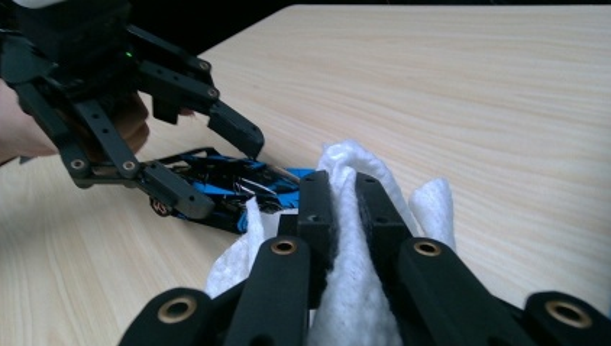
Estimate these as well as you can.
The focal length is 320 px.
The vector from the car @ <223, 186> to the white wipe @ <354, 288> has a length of 14.8 centimeters.
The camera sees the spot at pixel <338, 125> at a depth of 28.5 centimeters.
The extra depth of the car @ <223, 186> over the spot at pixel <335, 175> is 8.3 centimeters.
